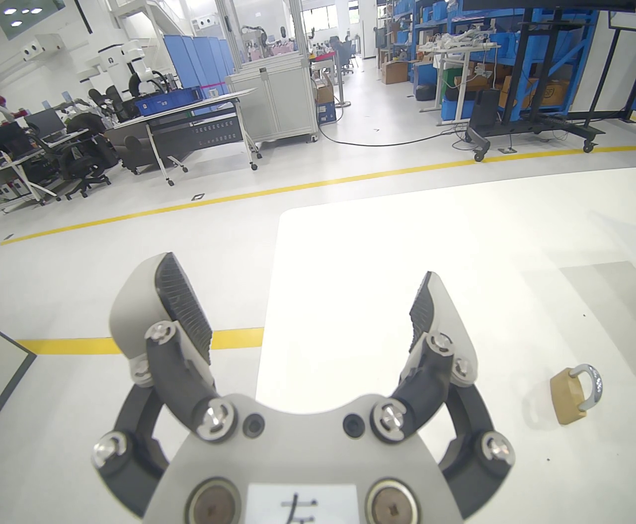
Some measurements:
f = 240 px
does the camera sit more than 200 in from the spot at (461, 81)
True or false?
false
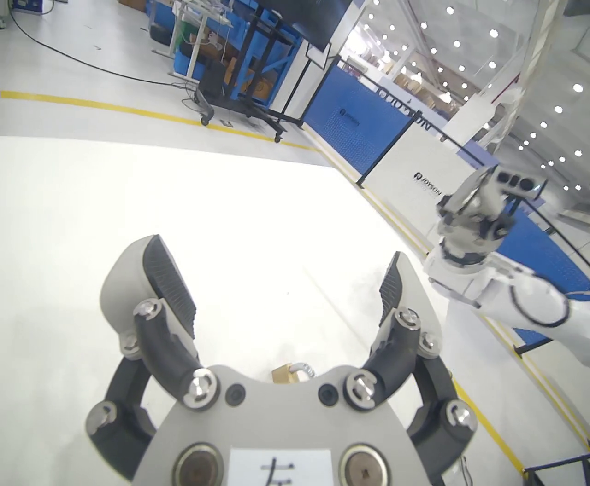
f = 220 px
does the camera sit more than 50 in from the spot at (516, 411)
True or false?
true
